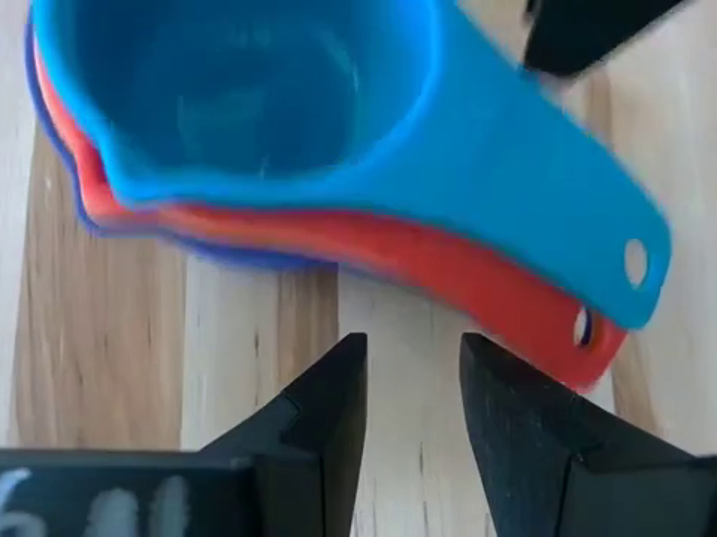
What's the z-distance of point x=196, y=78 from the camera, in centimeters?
11.2
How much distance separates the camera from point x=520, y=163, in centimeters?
8.9
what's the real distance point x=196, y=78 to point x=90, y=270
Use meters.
0.064
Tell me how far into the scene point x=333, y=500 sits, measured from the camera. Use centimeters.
6.4
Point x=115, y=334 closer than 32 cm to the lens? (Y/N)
Y
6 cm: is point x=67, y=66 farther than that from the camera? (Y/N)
Y
